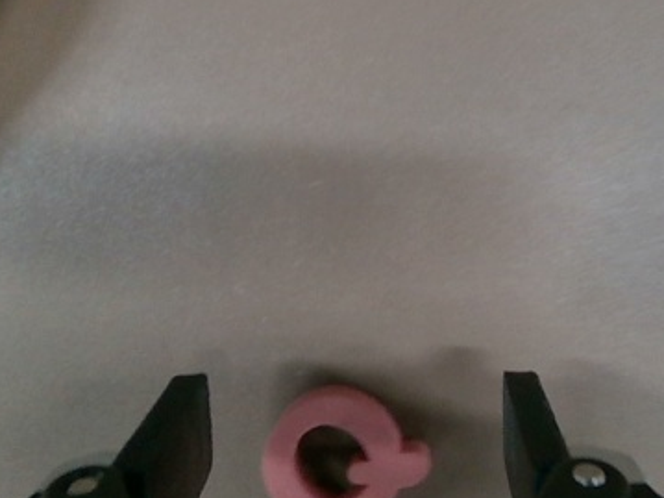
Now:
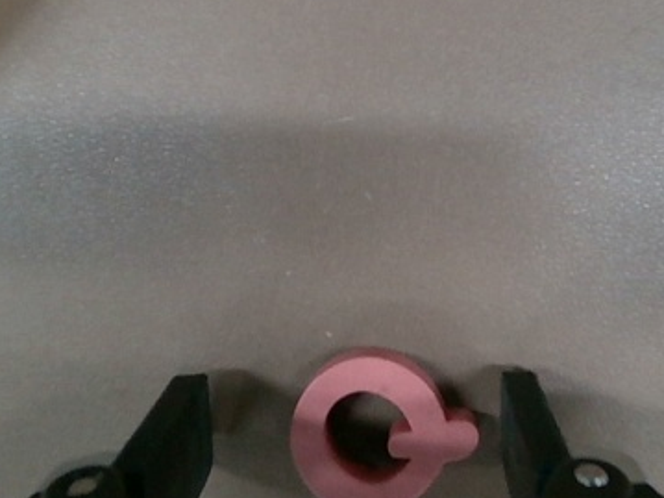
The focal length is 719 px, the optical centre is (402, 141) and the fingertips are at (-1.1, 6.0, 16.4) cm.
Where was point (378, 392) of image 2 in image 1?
[340, 426]
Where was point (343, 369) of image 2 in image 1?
[312, 402]
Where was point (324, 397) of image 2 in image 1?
[295, 427]
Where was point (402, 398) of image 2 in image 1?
[362, 432]
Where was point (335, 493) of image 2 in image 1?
out of view
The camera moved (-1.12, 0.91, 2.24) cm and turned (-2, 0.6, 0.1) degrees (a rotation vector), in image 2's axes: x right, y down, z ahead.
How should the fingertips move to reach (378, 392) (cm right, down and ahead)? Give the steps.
Same point in image 1: (340, 426)
Lens distortion: small
With the camera's turn undone = (340, 426) rotated by (2, -0.6, -0.1) degrees = (334, 398)
Disparity in x = 334 − 378 = -44 px
Pixels from centre = 334 − 402 = -68 px
Depth = (focal length × move right − pixels from centre × move ahead) / disparity = (719 × (-1.12) − (-68) × 2.24) / (-44) = (-805.28 − (-152.32)) / (-44) = -652.96 / (-44) = 14.8 cm
Right of the camera = (x − centre x) × depth / focal length = (378 − 402) × 14.8 / 719 = -0.5 cm
Down from the camera = (y − centre y) × depth / focal length = (392 − 141) × 14.8 / 719 = 5.2 cm
Offset = (right, down, depth) − fingertips = (-0.5, 5.2, 14.8) − (-1.1, 6.0, 16.4) = (0.6, -0.8, -1.6) cm
Between the fingers? yes
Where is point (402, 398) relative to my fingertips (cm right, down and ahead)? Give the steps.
Same point in image 1: (362, 432)
Lens distortion: small
With the camera's turn undone = (362, 432) rotated by (2, -0.6, -0.1) degrees = (356, 403)
Disparity in x = 356 − 402 = -46 px
Pixels from centre = 356 − 402 = -46 px
Depth = (focal length × move right − pixels from centre × move ahead) / disparity = (719 × (-1.12) − (-46) × 2.24) / (-46) = (-805.28 − (-103.04)) / (-46) = -702.24 / (-46) = 15.3 cm
Right of the camera = (x − centre x) × depth / focal length = (402 − 402) × 15.3 / 719 = 0.0 cm
Down from the camera = (y − centre y) × depth / focal length = (398 − 141) × 15.3 / 719 = 5.5 cm
Offset = (right, down, depth) − fingertips = (0.0, 5.5, 15.3) − (-1.1, 6.0, 16.4) = (1.1, -0.5, -1.1) cm
Between the fingers? yes
